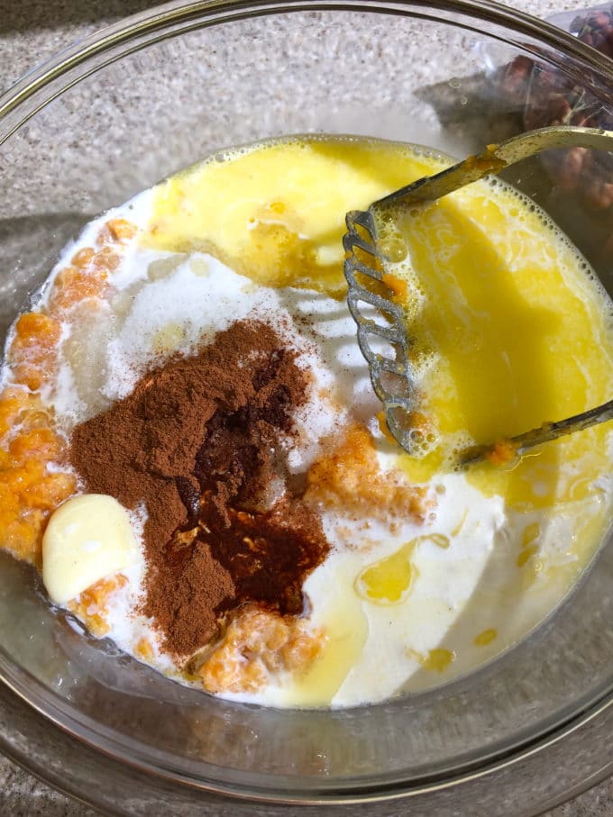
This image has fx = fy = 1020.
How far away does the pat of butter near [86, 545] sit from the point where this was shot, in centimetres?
roughly 27.7 centimetres
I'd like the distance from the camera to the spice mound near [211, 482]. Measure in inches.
roughly 11.3 inches
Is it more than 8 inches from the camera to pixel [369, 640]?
yes
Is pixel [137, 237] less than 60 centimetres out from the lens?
yes
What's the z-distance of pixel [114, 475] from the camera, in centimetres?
roughly 28.4 centimetres
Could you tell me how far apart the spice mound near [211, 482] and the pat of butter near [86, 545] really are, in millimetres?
roughly 38 millimetres
